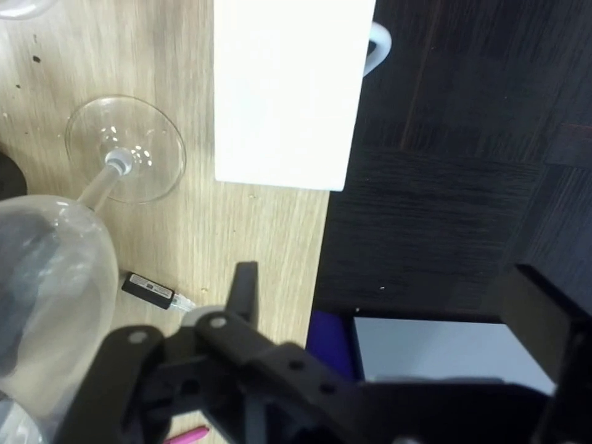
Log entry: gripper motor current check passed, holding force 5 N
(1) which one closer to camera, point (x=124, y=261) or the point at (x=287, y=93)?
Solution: the point at (x=287, y=93)
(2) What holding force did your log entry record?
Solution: The log entry recorded a holding force of 5 N.
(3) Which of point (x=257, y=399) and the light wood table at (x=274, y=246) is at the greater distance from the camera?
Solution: the light wood table at (x=274, y=246)
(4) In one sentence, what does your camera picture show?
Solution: It shows my black gripper over the edge of a light wood surface holding a clear stemmed glass, a white object with a handle and a few small items, with a dark surface beyond.
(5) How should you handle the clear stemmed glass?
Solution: Grip it gently and move it slowly, since glassware can crack or tip over easily.
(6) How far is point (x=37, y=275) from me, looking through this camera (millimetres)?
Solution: 182 mm
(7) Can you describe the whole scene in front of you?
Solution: I'm looking down at a light wood surface with a clear stemmed glass on the left and a plain white object with a curved handle near the top. A small black piece with a label and a pink object lie lower down, close to my black gripper. To the right of the wood is a dark, wood-grained surface, with a pale panel near the bottom.
